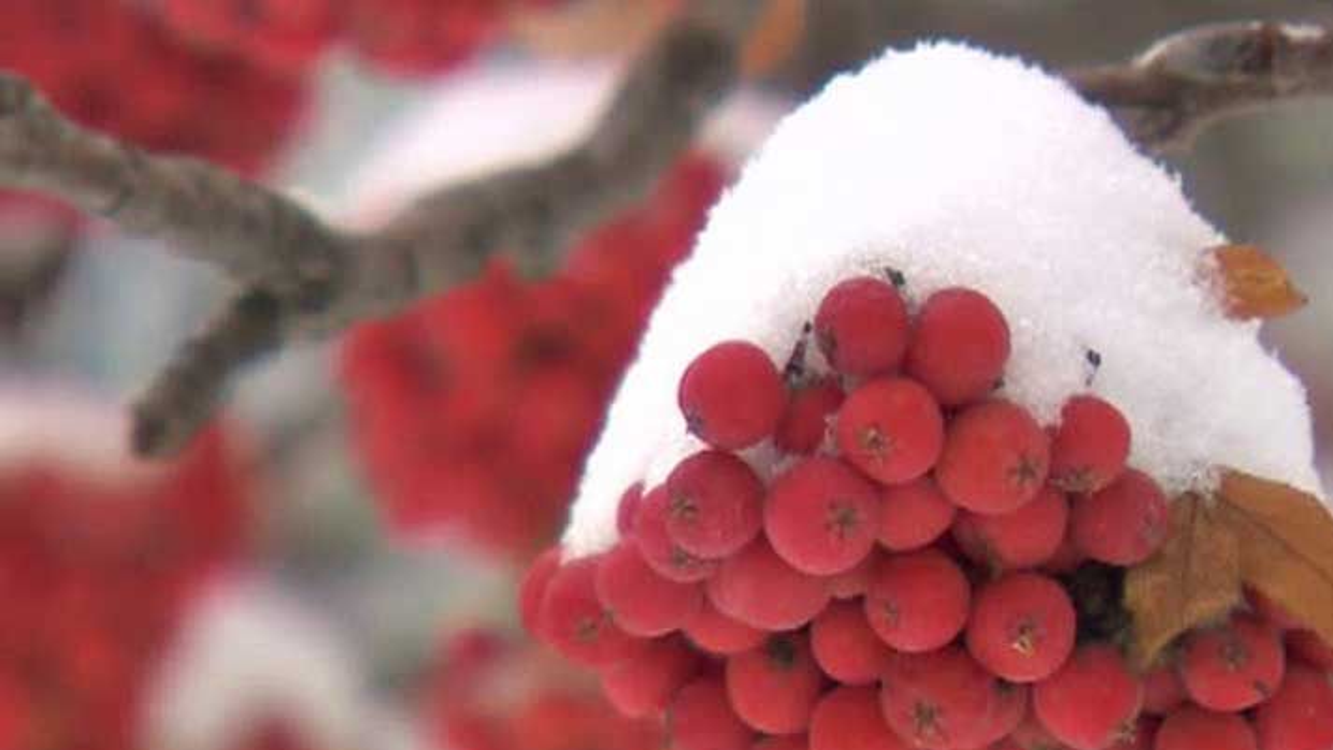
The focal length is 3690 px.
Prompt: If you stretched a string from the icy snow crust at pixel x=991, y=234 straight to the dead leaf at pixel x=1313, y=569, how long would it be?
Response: 3.5 cm

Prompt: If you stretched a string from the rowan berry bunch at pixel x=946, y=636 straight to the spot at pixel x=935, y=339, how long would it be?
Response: 2.2 cm

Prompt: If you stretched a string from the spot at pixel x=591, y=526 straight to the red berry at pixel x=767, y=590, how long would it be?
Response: 3.0 cm

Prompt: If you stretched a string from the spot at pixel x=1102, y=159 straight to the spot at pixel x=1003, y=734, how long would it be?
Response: 4.7 cm

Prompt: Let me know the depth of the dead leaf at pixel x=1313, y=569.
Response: 28.0 cm

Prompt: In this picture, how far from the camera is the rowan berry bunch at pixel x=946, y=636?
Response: 27.4 cm

